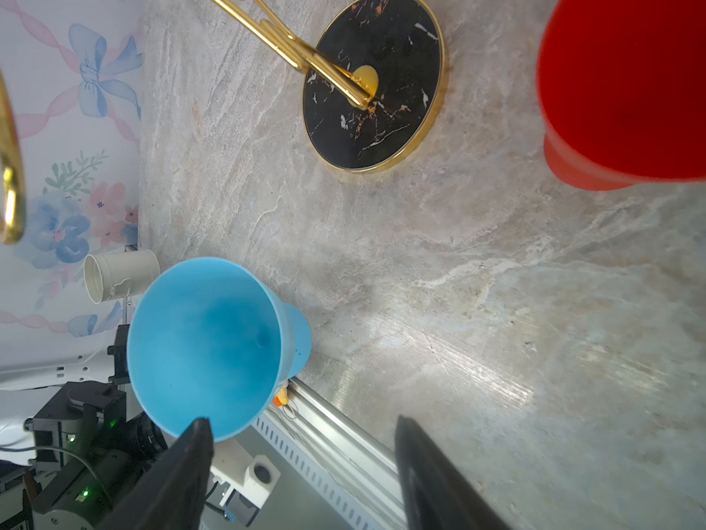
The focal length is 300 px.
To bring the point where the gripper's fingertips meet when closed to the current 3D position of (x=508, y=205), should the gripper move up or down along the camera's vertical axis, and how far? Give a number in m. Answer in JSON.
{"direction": "up", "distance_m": 0.099}

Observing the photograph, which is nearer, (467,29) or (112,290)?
(467,29)

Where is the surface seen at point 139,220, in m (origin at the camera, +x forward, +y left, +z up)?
(0.600, 0.484, 0.096)

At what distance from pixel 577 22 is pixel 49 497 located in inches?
17.36

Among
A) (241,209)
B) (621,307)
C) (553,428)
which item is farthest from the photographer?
(241,209)

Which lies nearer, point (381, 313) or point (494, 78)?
point (494, 78)

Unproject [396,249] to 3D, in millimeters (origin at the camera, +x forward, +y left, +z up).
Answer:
(335, -44, 16)

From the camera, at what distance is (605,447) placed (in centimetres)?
27.7

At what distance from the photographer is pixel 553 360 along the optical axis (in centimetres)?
28.5

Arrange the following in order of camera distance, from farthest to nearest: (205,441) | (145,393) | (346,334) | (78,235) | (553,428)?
1. (78,235)
2. (346,334)
3. (553,428)
4. (145,393)
5. (205,441)

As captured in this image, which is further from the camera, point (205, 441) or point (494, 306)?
point (494, 306)

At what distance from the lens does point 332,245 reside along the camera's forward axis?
372 millimetres

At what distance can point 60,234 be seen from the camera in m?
0.53

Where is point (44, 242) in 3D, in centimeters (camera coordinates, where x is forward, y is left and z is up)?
(50.6, 62.7, 4.3)

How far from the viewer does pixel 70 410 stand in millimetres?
267

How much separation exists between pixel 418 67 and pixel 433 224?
135 millimetres

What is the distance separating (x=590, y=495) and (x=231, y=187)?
51.4 cm

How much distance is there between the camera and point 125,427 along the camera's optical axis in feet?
0.93

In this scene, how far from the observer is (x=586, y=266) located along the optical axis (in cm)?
26.7

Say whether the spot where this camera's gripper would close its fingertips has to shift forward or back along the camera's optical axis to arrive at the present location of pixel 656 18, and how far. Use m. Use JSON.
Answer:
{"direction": "forward", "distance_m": 0.058}

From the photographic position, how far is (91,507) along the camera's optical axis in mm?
213

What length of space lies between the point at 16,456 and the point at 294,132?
0.47 metres

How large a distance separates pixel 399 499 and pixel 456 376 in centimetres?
17.4

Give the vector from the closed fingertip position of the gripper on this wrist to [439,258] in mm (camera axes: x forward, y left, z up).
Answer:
(224, -101, 56)

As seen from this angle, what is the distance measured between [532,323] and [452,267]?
7.7 cm

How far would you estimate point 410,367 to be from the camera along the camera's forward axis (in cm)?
34.6

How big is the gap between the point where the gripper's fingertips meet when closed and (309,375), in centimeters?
34.2
